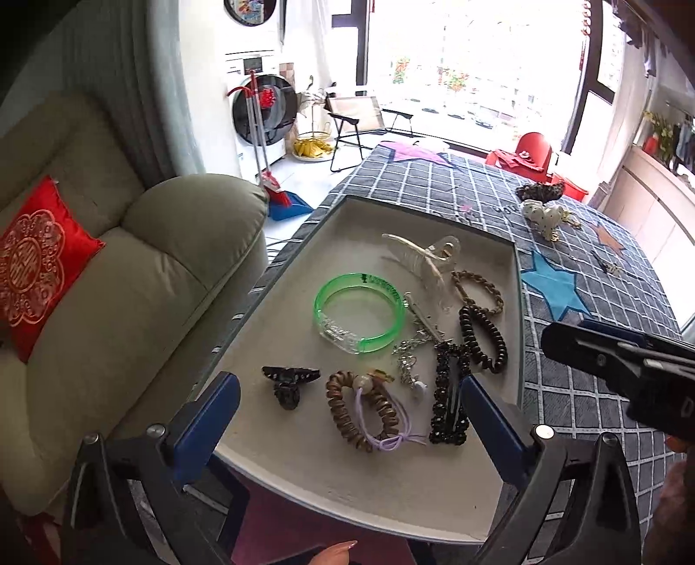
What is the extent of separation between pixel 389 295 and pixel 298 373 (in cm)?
10.6

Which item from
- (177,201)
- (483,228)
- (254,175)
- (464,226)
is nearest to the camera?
(464,226)

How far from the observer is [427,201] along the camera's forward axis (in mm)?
371

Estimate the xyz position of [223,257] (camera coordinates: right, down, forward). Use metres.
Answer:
(-0.231, -0.073, 0.446)

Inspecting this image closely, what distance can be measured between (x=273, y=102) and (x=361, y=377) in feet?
5.789

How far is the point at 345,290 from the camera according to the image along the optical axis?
0.248 m

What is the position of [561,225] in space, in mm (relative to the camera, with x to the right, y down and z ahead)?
(392, -133, 371)

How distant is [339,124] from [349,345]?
1547mm

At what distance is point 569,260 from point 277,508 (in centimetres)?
45.9

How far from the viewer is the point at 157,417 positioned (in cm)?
37.5

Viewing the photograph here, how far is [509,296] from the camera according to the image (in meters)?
0.238

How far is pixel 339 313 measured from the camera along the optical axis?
0.762 ft

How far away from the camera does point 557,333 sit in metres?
0.103

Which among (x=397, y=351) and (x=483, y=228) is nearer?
(x=397, y=351)

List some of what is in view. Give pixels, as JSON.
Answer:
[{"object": "silver chain", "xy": [408, 352]}, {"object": "brown spiral hair tie", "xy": [344, 415]}, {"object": "braided tan bracelet", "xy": [478, 291]}, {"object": "green translucent bangle", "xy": [359, 313]}, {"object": "red embroidered cushion", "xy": [39, 265]}, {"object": "black coil hair tie", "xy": [482, 339]}]

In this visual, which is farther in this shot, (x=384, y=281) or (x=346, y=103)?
(x=346, y=103)

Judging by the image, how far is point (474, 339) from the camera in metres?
0.205

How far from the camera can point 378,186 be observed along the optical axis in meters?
0.396
